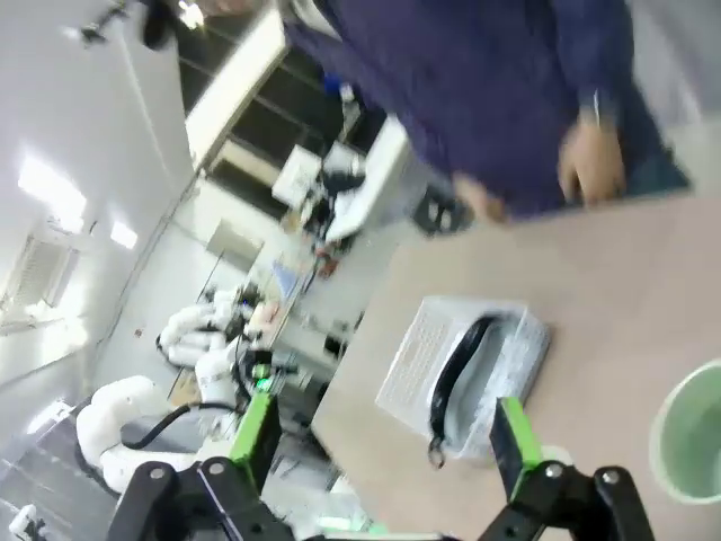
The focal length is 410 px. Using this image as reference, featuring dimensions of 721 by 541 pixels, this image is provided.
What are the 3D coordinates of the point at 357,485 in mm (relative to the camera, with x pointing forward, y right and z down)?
(759, -9, 417)

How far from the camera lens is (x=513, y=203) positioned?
709 millimetres

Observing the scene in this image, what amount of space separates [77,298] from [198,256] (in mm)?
2299

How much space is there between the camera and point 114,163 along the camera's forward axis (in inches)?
117.05

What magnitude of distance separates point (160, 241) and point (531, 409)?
18.873 ft

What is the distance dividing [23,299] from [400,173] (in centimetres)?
268.0

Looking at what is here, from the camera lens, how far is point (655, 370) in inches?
14.02

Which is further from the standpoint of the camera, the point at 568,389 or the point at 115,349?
the point at 115,349

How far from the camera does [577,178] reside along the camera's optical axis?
53.9 centimetres

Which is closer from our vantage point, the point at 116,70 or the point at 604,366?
the point at 604,366

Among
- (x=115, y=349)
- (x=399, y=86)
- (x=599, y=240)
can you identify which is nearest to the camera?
(x=599, y=240)

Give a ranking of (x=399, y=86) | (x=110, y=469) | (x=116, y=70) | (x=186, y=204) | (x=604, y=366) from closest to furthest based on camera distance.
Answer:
1. (x=604, y=366)
2. (x=399, y=86)
3. (x=110, y=469)
4. (x=116, y=70)
5. (x=186, y=204)

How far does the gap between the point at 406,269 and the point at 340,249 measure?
424.8cm

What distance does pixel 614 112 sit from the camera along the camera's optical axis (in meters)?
0.446

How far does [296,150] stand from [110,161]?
2.455 meters

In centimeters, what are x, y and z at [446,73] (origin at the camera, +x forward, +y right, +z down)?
(52.3, 12.1, -29.4)

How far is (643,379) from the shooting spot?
36.4 cm

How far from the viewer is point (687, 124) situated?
1.231m

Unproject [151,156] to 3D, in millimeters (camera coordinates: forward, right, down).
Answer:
(3773, -2216, -1304)

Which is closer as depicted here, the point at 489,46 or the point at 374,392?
the point at 489,46

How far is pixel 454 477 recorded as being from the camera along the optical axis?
550mm

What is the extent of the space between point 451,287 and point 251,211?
5.403m

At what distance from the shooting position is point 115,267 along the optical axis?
4086 mm
